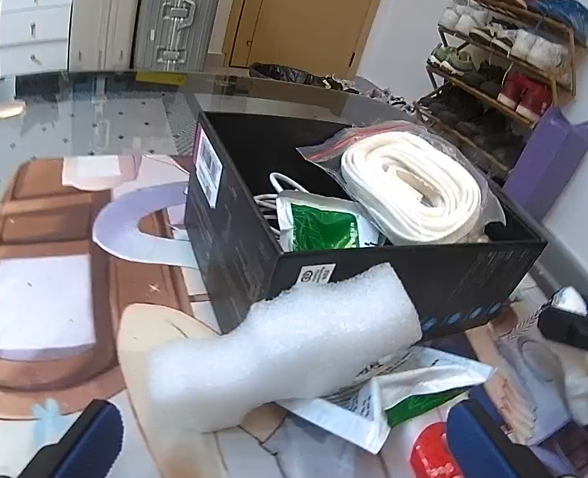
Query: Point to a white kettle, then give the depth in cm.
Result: can't see any white kettle
Query: What distance is the surface at (x=107, y=27) from the camera at (cm)?
Result: 142
Query: Point to the wooden shoe rack.
Result: (x=512, y=49)
Query: Tell me how far into the scene the surface at (x=83, y=62) sits, measured from the camera. Use cm.
Result: 148
